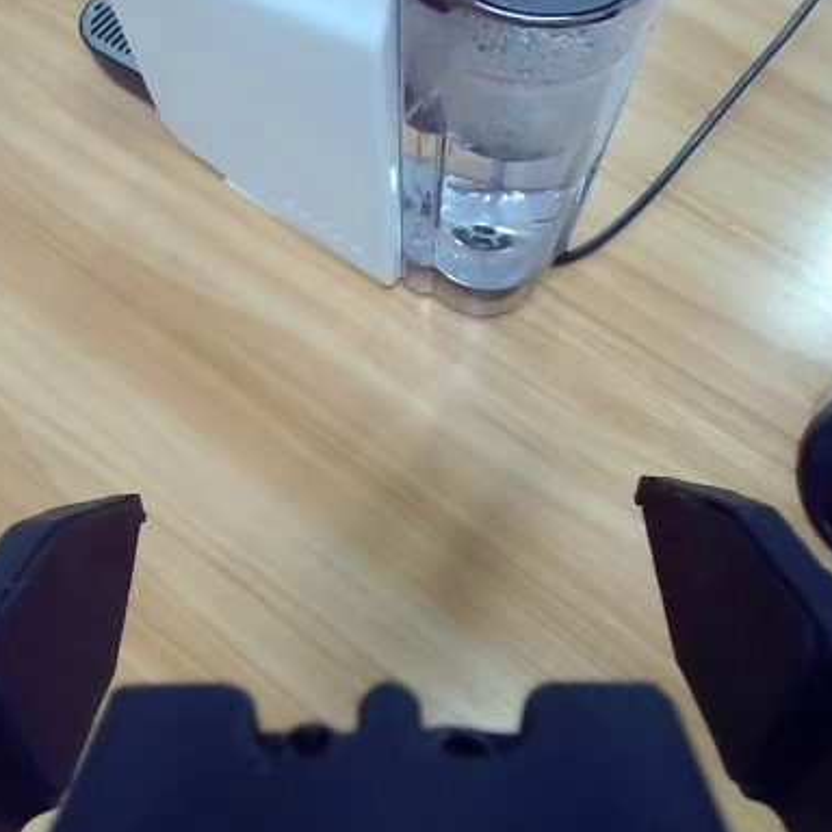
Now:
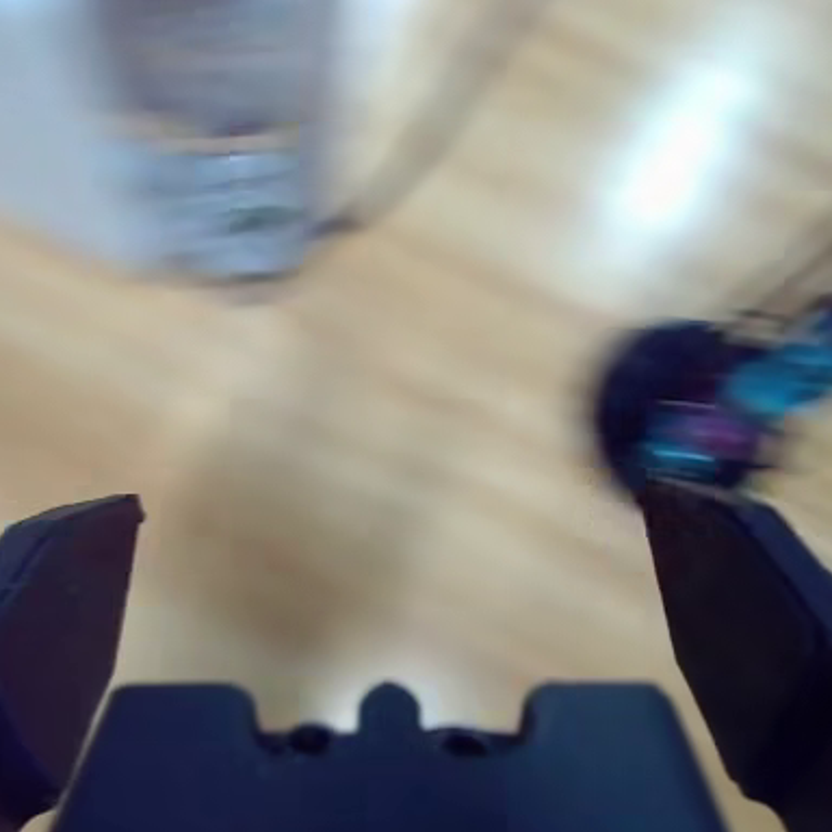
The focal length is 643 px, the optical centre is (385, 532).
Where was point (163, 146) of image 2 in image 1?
[451, 171]
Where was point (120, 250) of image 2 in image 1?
[378, 260]
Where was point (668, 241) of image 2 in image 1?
out of view
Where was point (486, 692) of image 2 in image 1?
hidden
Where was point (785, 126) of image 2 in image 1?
out of view
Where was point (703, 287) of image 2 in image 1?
out of view
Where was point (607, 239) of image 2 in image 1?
out of view
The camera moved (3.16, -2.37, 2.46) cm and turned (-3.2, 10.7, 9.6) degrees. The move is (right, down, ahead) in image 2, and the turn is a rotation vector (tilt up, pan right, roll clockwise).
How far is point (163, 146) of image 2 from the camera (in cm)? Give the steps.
Same point in image 1: (451, 171)
Lens distortion: small
Without the rotation = (451, 171) rotated by (3.2, -10.7, -9.6) degrees = (264, 123)
Parallax in x = 264 - 163 = 101 px
Pixels from centre = 264 - 385 = -121 px
Depth = (focal length * move right - pixels from centre * move ahead) / parallax = (643 * 3.16 - (-121) * 2.46) / 101 = (2031.88 - (-297.66)) / 101 = 2329.54 / 101 = 23.1 cm
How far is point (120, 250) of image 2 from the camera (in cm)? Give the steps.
Same point in image 1: (378, 260)
Lens distortion: small
Without the rotation = (378, 260) rotated by (3.2, -10.7, -9.6) degrees = (204, 224)
Parallax in x = 204 - 120 = 84 px
Pixels from centre = 204 - 385 = -181 px
Depth = (focal length * move right - pixels from centre * move ahead) / parallax = (643 * 3.16 - (-181) * 2.46) / 84 = (2031.88 - (-445.26)) / 84 = 2477.14 / 84 = 29.5 cm
